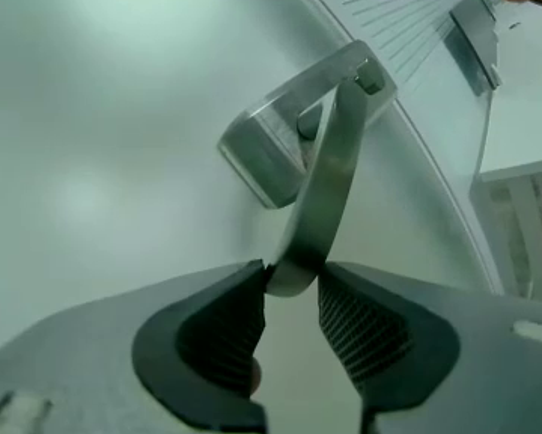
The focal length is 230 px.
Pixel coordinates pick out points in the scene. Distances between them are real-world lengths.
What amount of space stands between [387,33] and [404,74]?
7.8cm

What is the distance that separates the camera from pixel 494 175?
290 millimetres

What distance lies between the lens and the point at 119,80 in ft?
0.482

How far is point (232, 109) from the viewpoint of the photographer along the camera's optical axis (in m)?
0.180

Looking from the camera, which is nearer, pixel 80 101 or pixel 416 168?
pixel 80 101

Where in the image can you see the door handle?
(324, 180)

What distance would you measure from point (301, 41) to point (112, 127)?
0.691 feet

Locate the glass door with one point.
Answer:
(29,74)

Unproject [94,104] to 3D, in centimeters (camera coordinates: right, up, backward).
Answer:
(-14.5, 8.0, -14.3)

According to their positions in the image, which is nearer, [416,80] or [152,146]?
[152,146]

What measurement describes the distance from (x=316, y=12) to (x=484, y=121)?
1.475 ft

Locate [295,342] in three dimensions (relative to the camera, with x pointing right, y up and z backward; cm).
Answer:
(2.1, -11.5, -20.4)

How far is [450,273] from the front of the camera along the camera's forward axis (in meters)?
0.304

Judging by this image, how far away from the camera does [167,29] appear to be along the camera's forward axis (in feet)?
0.497

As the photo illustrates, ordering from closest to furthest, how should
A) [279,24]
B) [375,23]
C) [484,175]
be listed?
[279,24]
[375,23]
[484,175]

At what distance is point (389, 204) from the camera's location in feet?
0.811

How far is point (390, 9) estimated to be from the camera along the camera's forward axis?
261 mm

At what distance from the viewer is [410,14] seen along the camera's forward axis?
285 millimetres

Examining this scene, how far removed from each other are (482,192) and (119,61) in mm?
551
